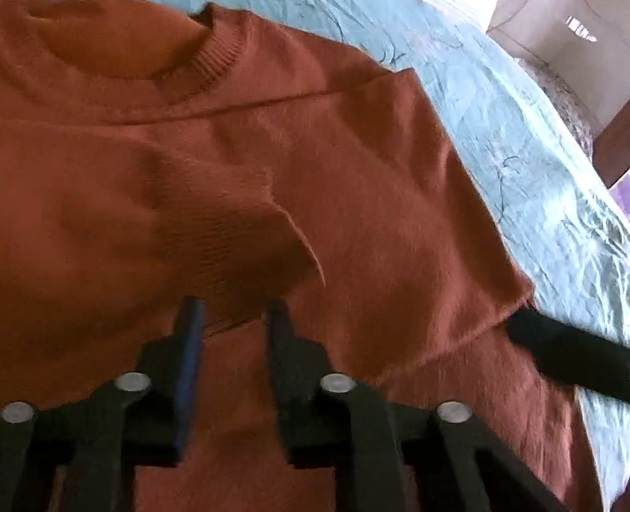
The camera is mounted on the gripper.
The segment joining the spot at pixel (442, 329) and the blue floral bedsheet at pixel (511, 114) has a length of 325 mm.
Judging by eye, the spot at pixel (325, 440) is 72 mm from the camera.
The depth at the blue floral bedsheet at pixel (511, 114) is 385 mm.
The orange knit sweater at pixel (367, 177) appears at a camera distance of 215 mm.
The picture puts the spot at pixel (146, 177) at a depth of 150 mm.
